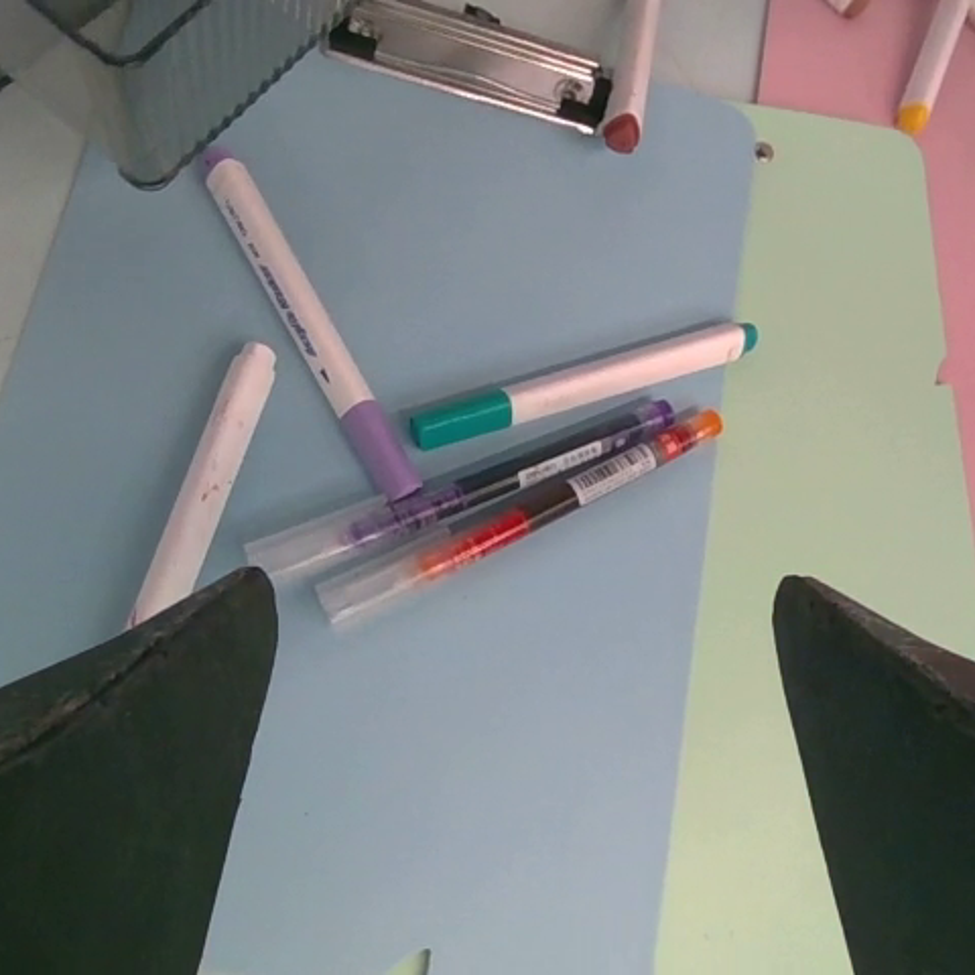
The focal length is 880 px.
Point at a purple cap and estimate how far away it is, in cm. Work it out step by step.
Location: (364, 425)
Edges: (353, 406), (407, 495)
Apparent size = √((407 − 353)² + (495 − 406)²) = 104 px
Actual size ≈ 3.1 cm
Distance from the camera = focal length × actual size ÷ apparent size = 880 × 3.1 ÷ 104 = 26.2 cm
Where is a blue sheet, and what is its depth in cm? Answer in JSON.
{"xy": [456, 817], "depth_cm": 25.3}
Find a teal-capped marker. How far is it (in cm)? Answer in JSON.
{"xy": [496, 407], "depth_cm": 27.0}
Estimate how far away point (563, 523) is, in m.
0.280
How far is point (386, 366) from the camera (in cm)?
27.4
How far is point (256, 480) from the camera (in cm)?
25.7
